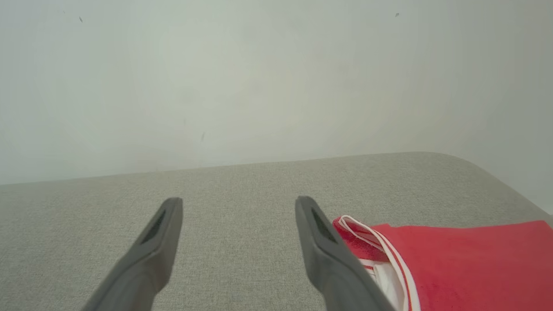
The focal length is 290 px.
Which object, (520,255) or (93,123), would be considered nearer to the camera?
(520,255)

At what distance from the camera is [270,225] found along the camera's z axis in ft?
0.985

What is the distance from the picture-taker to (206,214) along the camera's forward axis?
1.045ft

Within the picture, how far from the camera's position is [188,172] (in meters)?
0.431

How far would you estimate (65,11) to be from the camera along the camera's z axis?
46.8 cm

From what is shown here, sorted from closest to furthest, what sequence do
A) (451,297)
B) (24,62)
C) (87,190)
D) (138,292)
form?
(138,292) < (451,297) < (87,190) < (24,62)

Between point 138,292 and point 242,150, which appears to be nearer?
point 138,292

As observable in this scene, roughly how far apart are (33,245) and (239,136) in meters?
0.384

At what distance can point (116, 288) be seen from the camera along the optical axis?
2.54 inches

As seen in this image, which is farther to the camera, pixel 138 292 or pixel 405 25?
pixel 405 25

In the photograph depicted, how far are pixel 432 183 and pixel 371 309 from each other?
0.368 metres

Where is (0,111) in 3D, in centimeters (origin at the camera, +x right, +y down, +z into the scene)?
(-56.4, -9.2, 52.4)

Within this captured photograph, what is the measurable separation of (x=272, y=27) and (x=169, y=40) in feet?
0.600

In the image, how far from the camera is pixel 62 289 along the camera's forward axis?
8.88 inches

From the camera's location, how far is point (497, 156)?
2.097 feet

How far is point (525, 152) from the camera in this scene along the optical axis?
2.101 feet

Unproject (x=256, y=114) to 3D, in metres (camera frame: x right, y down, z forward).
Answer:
(-0.041, -0.081, 0.566)

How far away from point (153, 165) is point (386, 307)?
0.605m

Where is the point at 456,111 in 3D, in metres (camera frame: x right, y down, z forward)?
(0.348, -0.084, 0.592)

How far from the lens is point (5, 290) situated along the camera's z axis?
22.3 cm

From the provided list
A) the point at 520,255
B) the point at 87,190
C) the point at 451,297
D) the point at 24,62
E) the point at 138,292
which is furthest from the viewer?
the point at 24,62

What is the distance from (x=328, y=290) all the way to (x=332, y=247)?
12mm

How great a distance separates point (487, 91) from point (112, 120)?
73.1cm
